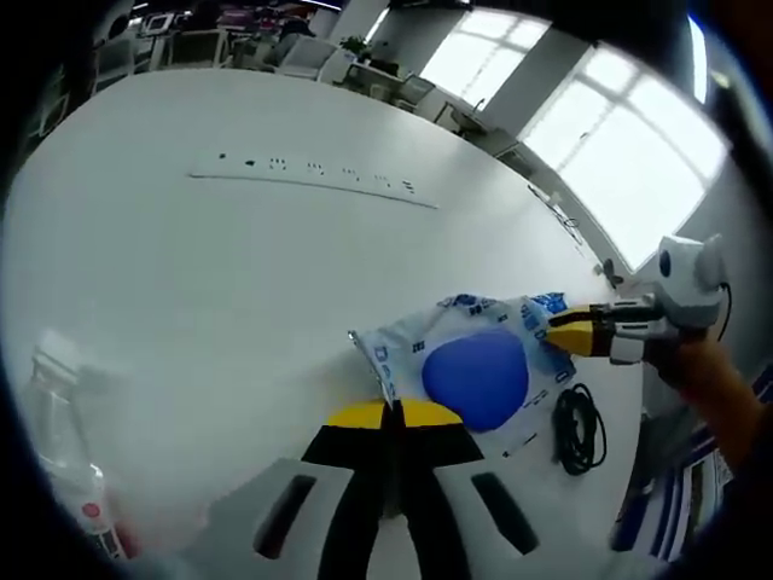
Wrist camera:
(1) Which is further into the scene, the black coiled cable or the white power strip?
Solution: The black coiled cable
